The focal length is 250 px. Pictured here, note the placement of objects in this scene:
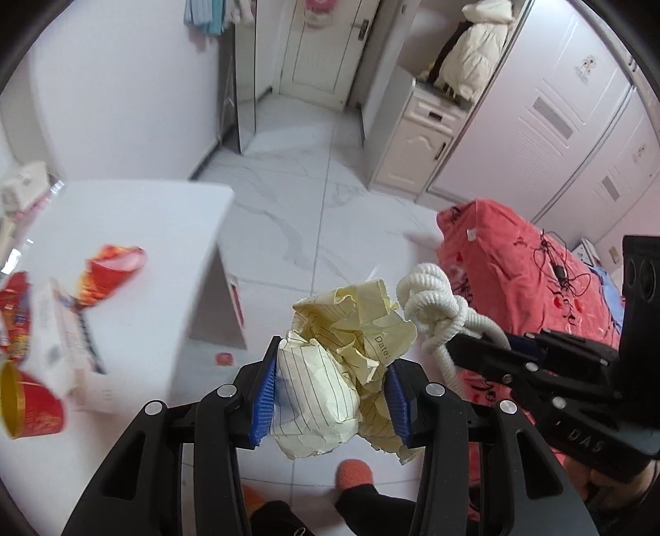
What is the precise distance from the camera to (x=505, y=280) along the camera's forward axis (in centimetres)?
69.8

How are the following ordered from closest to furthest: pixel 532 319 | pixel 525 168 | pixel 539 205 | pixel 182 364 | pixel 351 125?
pixel 532 319 < pixel 182 364 < pixel 525 168 < pixel 539 205 < pixel 351 125

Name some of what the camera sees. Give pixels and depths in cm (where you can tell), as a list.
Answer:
- white table (136,231): 24.1 cm
- white box (62,342)
- red-covered bed (528,268): 67.9 cm
- red cup (29,404)
- rope (432,313)

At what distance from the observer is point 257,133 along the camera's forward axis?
1.658 m

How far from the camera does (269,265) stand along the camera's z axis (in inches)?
43.30

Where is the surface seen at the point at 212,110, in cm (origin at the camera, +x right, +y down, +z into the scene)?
(-70.5, -105.3, 115.4)

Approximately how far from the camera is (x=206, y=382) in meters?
0.797

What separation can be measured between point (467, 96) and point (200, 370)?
1665mm

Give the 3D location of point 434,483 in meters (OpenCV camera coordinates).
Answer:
(0.025, 0.048, 0.042)

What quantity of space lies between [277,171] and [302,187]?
213mm

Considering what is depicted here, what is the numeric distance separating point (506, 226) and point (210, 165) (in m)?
1.665

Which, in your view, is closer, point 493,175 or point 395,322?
point 395,322

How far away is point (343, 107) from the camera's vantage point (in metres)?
2.107

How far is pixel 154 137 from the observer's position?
2.414 ft

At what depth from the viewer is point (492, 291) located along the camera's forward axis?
76.1 cm

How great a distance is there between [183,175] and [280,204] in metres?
0.581

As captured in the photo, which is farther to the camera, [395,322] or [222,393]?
[395,322]

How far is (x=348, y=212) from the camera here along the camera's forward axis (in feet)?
4.529
